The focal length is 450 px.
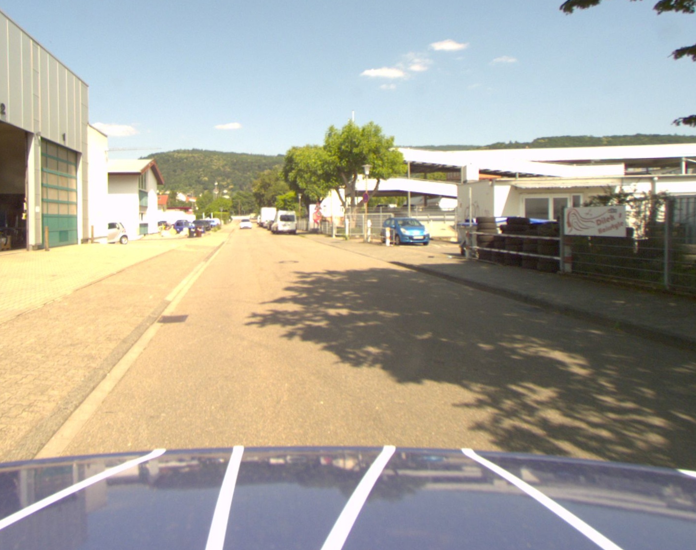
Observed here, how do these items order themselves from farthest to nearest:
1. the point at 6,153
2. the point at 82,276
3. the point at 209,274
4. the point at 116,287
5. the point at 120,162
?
1. the point at 120,162
2. the point at 6,153
3. the point at 209,274
4. the point at 82,276
5. the point at 116,287

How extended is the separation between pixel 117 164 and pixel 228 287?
28606 mm

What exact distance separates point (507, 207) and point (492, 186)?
1.23 metres

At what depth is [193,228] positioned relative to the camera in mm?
34287

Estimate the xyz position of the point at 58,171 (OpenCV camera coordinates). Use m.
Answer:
(-13.20, -4.63, 17.65)

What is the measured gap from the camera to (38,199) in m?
15.4

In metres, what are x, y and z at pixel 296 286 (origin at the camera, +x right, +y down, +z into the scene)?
(-1.29, 0.27, 10.72)

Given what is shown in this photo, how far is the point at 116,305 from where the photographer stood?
25.9ft

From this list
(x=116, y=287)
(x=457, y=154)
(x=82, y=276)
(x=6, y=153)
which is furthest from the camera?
(x=457, y=154)

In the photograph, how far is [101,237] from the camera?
23124mm

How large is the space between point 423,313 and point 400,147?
40.0 meters

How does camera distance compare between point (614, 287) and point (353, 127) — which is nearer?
point (614, 287)

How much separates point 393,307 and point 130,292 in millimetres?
5570

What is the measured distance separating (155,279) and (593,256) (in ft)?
33.8

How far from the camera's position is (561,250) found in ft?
38.2

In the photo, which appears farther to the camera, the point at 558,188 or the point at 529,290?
the point at 558,188

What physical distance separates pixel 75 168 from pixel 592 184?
2474cm

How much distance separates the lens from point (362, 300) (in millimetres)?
9164

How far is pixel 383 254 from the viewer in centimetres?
1989

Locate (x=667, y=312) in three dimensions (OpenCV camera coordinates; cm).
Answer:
(469, 49, 840)

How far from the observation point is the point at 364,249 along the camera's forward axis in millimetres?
23049

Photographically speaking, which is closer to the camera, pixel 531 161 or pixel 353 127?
pixel 353 127

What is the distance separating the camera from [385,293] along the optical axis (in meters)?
9.98
